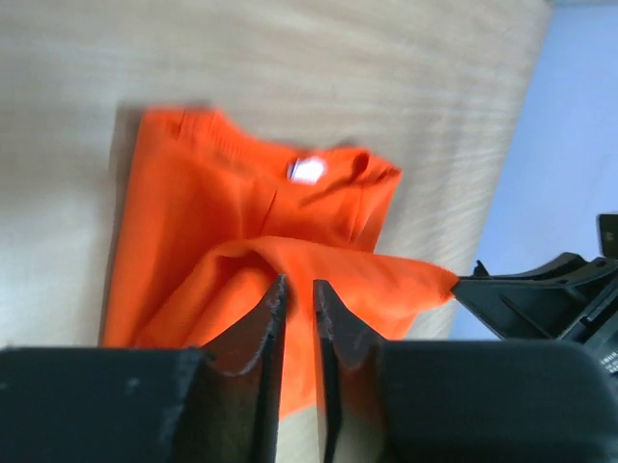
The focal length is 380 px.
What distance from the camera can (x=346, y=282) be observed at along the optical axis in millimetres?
232

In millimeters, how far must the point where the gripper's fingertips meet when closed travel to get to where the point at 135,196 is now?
90

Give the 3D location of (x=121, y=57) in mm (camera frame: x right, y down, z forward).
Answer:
(-79, -74, 157)

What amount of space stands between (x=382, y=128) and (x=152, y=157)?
0.677ft

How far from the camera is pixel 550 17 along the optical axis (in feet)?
1.810

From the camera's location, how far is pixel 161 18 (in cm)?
16.3

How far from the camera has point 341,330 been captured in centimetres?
8.8

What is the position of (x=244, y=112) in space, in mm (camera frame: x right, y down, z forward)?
(-37, -68, 212)

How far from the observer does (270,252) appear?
0.666 feet

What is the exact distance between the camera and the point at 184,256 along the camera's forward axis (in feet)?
0.683

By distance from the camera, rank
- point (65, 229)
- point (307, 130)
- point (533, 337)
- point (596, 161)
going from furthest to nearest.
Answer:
point (596, 161), point (533, 337), point (307, 130), point (65, 229)

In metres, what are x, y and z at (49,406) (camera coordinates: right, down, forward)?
(-0.021, 0.014, 0.030)

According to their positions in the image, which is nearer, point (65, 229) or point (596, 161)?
point (65, 229)

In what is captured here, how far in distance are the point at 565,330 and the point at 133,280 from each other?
0.966 ft

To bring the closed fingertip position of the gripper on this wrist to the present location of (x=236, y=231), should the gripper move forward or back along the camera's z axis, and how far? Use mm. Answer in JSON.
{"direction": "forward", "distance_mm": 76}

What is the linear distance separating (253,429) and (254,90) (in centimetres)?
18.9

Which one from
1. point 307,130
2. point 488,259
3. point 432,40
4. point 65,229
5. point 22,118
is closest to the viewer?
point 22,118

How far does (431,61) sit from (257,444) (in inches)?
14.04

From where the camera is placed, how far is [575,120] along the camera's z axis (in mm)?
580

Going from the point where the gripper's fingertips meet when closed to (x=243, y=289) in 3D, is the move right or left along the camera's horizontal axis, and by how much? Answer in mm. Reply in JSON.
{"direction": "left", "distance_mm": 32}

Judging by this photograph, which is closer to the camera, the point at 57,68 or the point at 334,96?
the point at 57,68

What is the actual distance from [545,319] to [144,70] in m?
0.308

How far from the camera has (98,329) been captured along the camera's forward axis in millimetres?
192

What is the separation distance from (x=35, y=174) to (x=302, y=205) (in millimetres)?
155

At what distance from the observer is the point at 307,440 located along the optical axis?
43.3cm

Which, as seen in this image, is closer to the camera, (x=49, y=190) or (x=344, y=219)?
(x=49, y=190)

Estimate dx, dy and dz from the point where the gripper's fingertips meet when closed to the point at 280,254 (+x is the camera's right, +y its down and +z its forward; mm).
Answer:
(-13, -7, 57)
